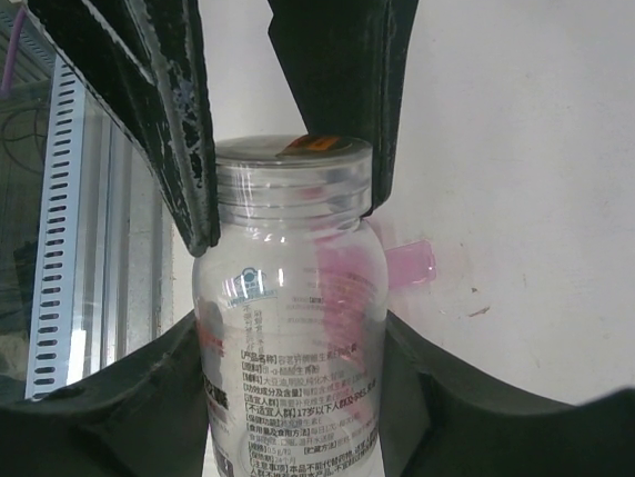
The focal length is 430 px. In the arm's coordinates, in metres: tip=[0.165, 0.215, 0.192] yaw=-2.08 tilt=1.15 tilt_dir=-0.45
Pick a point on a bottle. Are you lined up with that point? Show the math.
Bottle: at (291, 289)
Where the gripper would land, going straight down: (295, 313)
Error right in the image ≈ 0.008 m
Error up in the image ≈ -0.004 m
Image right, in the arm's axes = (cos(yaw), sin(yaw)) = (cos(-2.08), sin(-2.08)) = (-0.487, -0.873)
Image up, in the arm's axes = (-sin(yaw), cos(yaw)) = (0.873, -0.487)
Move = error right × image right + error up × image up = 0.008 × (-0.487, -0.873) + (-0.004) × (0.873, -0.487) = (-0.007, -0.005) m
Target = tip + move = (0.165, 0.215) + (-0.007, -0.005) = (0.158, 0.210) m
Length of the move = √((-0.007)² + (-0.005)²) = 0.009 m
Lined up (within 0.02 m)? 0.009 < 0.02, so yes
